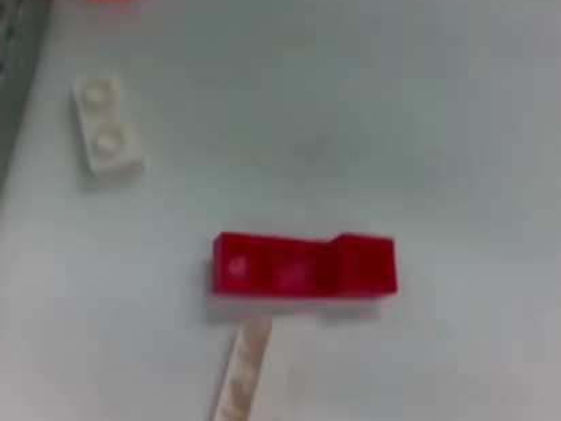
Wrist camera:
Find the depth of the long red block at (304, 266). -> 231 millimetres.
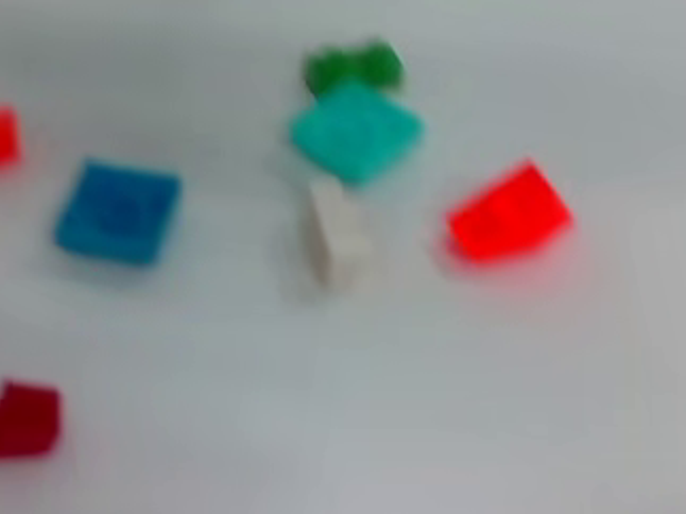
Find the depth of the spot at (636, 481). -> 346 millimetres.
